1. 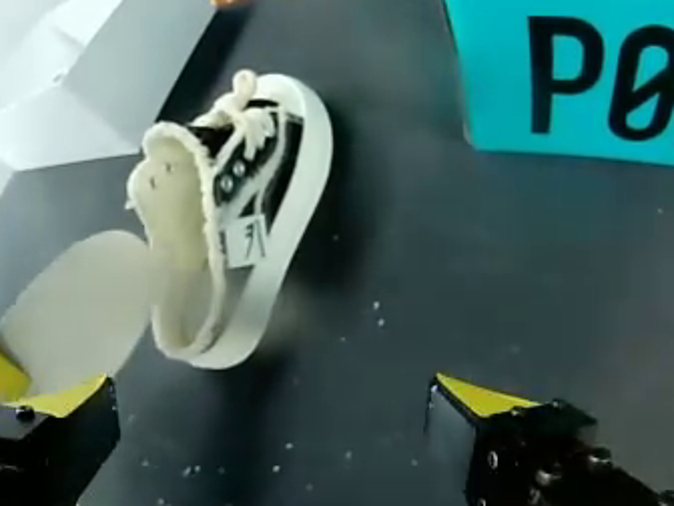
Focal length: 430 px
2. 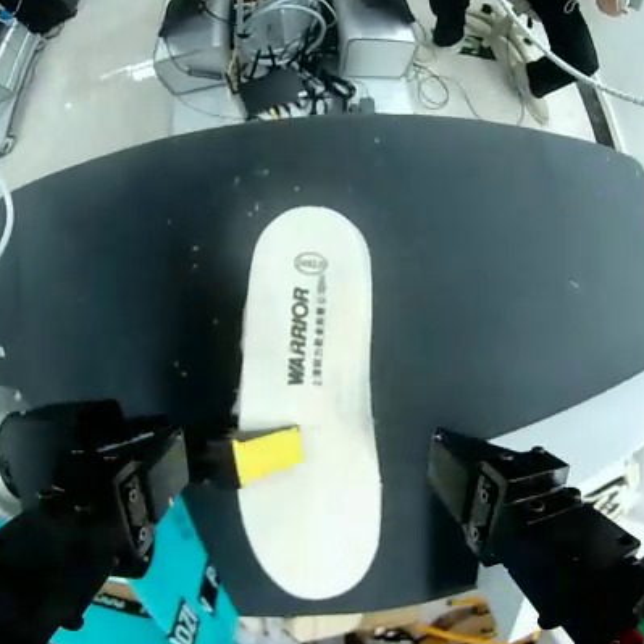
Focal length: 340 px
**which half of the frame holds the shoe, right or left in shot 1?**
Left.

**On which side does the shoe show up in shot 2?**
Right.

